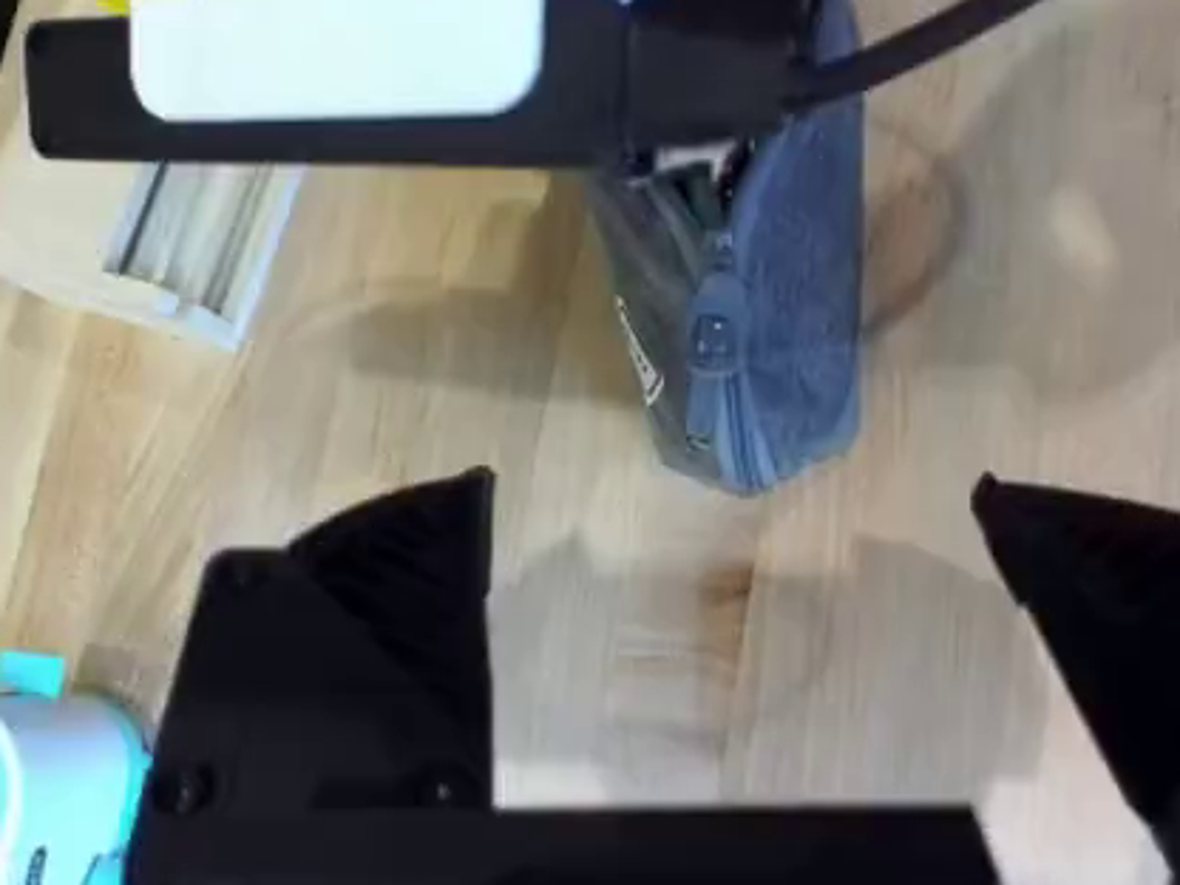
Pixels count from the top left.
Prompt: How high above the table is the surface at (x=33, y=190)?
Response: It's 5.6 cm up.

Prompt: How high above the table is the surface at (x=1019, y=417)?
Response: It's 0.0 cm up.

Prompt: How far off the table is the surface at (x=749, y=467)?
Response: It's 4.6 cm up.

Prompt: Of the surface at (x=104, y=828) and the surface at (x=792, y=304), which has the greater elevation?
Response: It's the surface at (x=792, y=304).

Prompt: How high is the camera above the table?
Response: The camera is at 40.4 cm.

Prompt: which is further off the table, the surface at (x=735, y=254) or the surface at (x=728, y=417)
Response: The surface at (x=735, y=254) is higher.

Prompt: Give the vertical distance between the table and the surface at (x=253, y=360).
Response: Its height is 0.0 cm.

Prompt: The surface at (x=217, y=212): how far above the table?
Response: Its height is 2.4 cm.

